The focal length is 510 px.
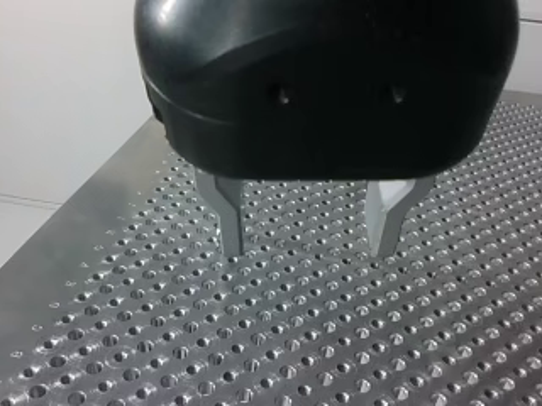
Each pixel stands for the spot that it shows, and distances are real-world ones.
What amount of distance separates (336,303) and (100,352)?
0.145 m

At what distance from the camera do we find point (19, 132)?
147.2 centimetres

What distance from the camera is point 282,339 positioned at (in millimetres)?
298

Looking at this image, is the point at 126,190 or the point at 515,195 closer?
the point at 126,190

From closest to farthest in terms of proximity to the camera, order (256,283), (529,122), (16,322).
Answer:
1. (16,322)
2. (256,283)
3. (529,122)

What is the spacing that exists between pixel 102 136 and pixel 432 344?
50.53 inches

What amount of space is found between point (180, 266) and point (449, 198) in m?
0.255

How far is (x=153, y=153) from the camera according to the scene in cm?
49.1

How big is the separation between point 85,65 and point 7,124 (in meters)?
0.330

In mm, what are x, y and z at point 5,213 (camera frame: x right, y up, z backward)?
(-791, -33, -1542)

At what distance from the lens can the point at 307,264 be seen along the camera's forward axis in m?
0.367

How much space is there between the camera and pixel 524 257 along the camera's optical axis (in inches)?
15.45

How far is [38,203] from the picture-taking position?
62.57 inches

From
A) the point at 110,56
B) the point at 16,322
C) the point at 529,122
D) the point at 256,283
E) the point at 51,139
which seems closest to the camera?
the point at 16,322

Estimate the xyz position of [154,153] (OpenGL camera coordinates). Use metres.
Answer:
(-0.110, 0.048, -0.492)

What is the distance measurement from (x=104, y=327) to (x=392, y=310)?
0.579 feet

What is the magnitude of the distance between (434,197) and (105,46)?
107.3cm

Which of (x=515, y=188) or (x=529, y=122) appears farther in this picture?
(x=529, y=122)

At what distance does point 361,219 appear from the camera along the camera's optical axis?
1.384ft

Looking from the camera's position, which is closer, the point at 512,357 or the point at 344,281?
the point at 512,357

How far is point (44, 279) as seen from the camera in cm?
32.5

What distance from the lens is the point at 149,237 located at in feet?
1.223

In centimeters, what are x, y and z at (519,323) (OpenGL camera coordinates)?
(15.8, -7.7, -32.7)
